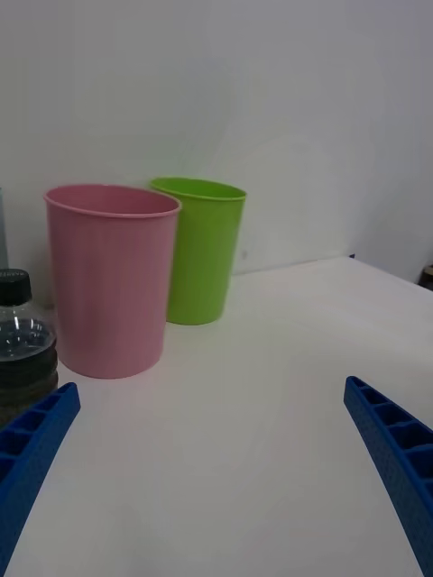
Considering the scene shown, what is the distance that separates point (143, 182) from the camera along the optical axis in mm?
598

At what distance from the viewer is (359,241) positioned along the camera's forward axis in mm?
1041

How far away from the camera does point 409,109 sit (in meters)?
0.916

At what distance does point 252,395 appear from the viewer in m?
0.459

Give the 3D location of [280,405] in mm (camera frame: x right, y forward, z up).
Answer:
(83, 444, -144)

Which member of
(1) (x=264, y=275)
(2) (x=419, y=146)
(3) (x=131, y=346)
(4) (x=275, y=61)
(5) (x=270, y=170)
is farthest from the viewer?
(2) (x=419, y=146)

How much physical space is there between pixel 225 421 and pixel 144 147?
1.433 feet

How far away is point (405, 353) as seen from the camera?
590mm

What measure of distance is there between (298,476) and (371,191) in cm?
84.7

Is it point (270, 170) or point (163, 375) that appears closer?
point (163, 375)

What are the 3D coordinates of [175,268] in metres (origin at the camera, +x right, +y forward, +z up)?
(-0.062, 0.559, 0.035)

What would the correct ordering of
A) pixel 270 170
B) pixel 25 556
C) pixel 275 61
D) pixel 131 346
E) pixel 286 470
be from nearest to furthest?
1. pixel 25 556
2. pixel 286 470
3. pixel 131 346
4. pixel 275 61
5. pixel 270 170

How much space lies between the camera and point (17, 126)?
1.528ft

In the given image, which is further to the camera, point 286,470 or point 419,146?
point 419,146

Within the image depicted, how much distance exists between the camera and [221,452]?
1.207ft

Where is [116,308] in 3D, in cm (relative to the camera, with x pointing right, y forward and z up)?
(-11.6, 41.7, -2.2)

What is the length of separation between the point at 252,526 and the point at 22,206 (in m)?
0.494

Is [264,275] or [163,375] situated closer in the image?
[163,375]

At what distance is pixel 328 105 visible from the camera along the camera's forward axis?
75.8 cm

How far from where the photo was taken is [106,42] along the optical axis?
0.483 m

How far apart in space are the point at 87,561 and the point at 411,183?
119.1 cm

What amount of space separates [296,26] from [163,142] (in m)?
0.333

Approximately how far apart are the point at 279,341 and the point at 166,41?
49.8 centimetres
